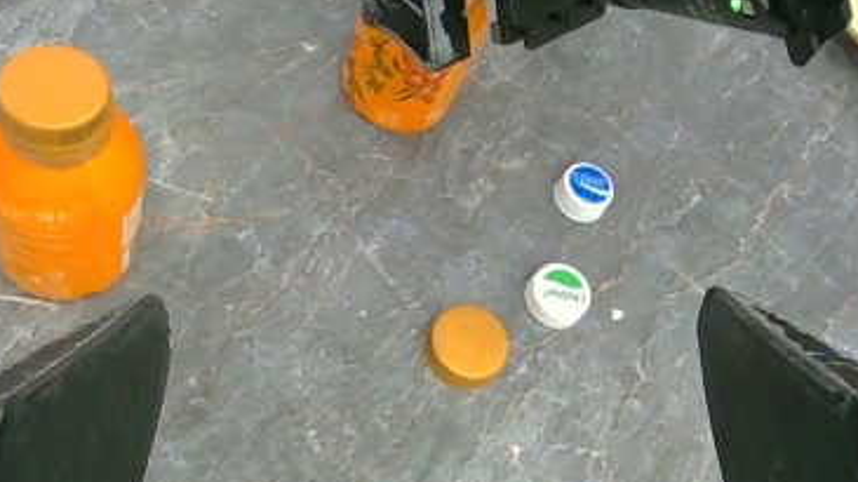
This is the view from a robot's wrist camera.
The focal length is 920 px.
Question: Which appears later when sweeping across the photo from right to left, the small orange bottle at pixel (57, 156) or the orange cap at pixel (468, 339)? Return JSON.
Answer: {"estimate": "the small orange bottle"}

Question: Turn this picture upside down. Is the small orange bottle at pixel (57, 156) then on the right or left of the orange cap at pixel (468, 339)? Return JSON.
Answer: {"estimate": "right"}

